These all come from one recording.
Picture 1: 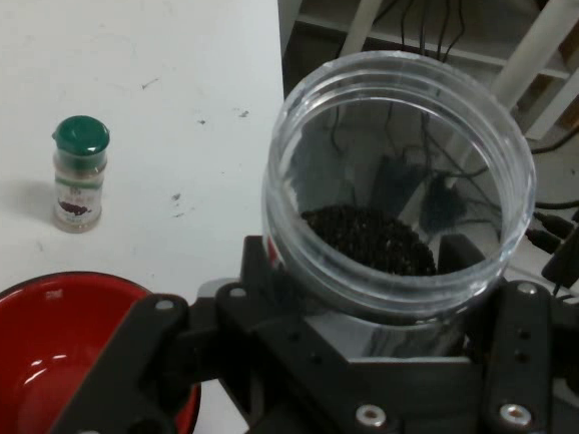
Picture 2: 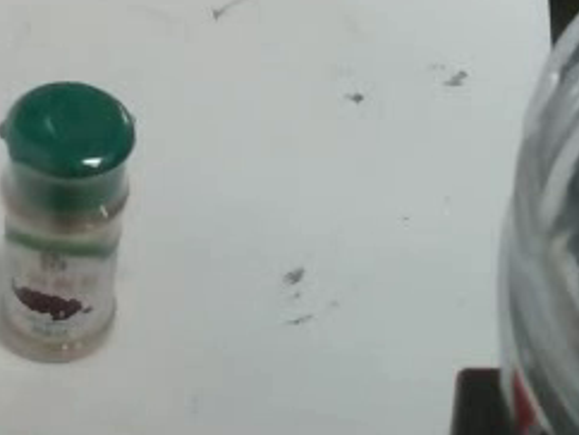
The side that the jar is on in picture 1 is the left.
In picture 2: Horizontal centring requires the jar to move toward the right.
